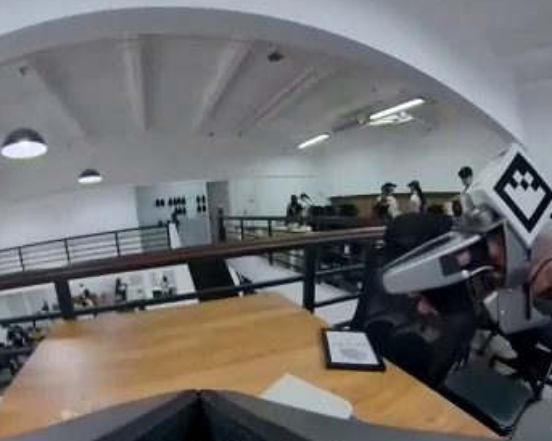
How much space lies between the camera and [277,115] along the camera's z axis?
19.124ft

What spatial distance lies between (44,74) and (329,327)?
4.60m

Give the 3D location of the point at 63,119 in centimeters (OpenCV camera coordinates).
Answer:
(-393.8, -226.7, 355.5)

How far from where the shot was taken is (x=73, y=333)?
1.957 feet

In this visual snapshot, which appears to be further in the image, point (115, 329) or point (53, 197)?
point (53, 197)

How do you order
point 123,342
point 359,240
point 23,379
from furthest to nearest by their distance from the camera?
point 359,240 > point 123,342 > point 23,379

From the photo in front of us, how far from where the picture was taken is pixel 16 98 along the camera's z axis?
239.0 centimetres

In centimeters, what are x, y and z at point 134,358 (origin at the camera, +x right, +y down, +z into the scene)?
(-38.2, 38.3, 52.2)

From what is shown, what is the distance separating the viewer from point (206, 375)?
49.2 cm

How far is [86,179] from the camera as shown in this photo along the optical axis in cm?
425.0

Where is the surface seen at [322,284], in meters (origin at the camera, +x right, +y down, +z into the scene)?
(0.680, 0.872, 3.435)

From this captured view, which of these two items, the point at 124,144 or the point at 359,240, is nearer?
the point at 359,240

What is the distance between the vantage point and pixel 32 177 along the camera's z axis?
4.07m

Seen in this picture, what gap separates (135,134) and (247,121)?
9.161 ft

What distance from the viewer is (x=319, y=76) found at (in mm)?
4371

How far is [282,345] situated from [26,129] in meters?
3.07

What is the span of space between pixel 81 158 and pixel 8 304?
4348mm

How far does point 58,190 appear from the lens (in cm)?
448.7

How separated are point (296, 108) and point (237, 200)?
279.4 cm

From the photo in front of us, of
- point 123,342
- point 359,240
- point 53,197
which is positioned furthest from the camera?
point 53,197

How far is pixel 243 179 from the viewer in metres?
6.83

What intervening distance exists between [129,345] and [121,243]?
6.15 meters

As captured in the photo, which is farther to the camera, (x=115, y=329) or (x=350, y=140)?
(x=350, y=140)
